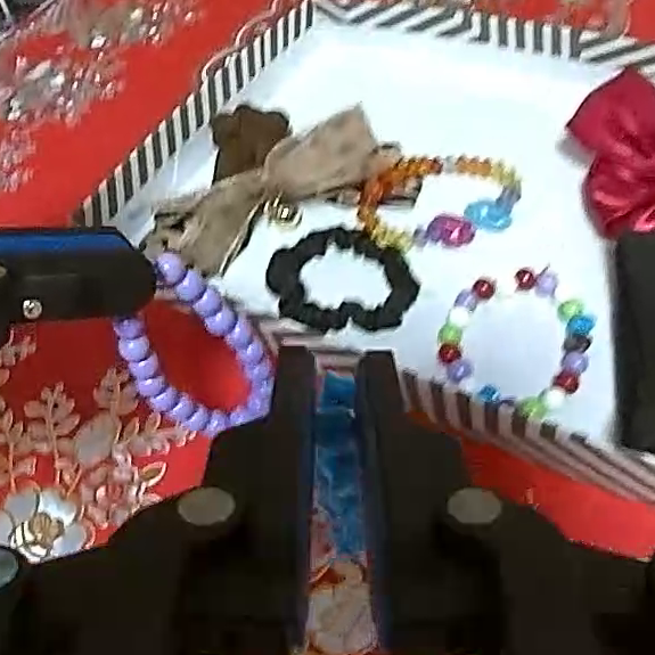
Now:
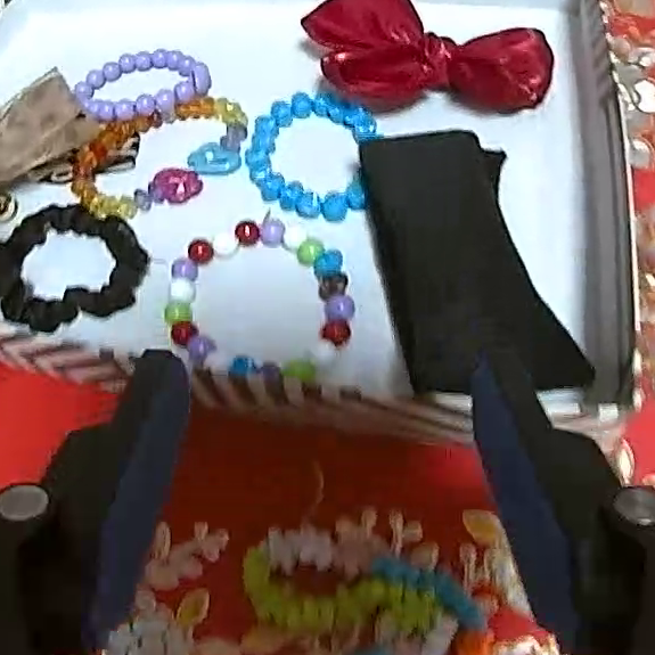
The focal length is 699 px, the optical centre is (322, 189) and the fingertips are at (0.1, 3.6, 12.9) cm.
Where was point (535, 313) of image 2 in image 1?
out of view
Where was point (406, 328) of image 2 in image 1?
[629, 393]
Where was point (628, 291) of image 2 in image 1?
out of view
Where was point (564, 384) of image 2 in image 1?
out of view
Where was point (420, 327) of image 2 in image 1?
[646, 396]
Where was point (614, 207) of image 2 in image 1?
out of view
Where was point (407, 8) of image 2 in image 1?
out of view
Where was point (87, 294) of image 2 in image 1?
[360, 309]
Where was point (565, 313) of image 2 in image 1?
out of view
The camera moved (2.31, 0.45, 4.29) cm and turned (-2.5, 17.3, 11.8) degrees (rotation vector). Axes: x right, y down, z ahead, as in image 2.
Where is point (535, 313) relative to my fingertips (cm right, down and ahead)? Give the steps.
Same point in image 1: out of view, so can't triangulate
Depth by eye: about 18.5 cm
Right of the camera: about 5.9 cm
Down from the camera: about 3.4 cm
Offset = (right, down, depth) - fingertips = (5.9, 3.4, 18.5) - (0.1, 3.6, 12.9) = (5.8, -0.2, 5.6) cm
Between the fingers? no
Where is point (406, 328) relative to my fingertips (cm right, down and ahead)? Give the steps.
Same point in image 1: (629, 393)
Lens distortion: too large to triangulate
Depth by eye: about 20.3 cm
Right of the camera = (x - centre x) * depth / focal length = (406 - 322) * 20.3 / 699 = 2.4 cm
Down from the camera = (y - centre y) * depth / focal length = (328 - 189) * 20.3 / 699 = 4.0 cm
Offset = (right, down, depth) - fingertips = (2.4, 4.0, 20.3) - (0.1, 3.6, 12.9) = (2.3, 0.4, 7.4) cm
Between the fingers? no
